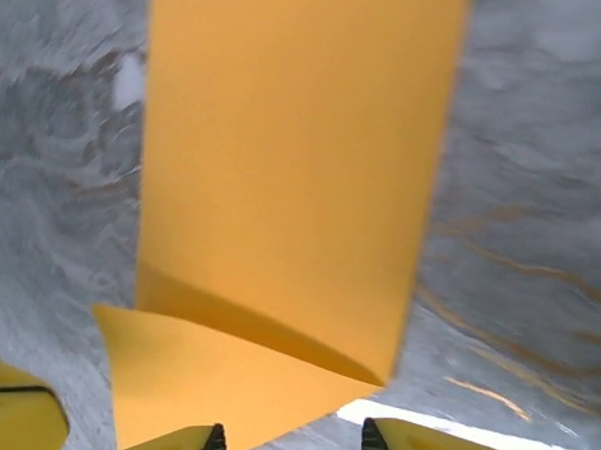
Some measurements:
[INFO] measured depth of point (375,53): 4.7 inches
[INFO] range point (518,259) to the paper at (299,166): 2.2 inches
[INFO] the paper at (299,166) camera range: 5.3 inches
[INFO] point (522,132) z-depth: 4.1 inches
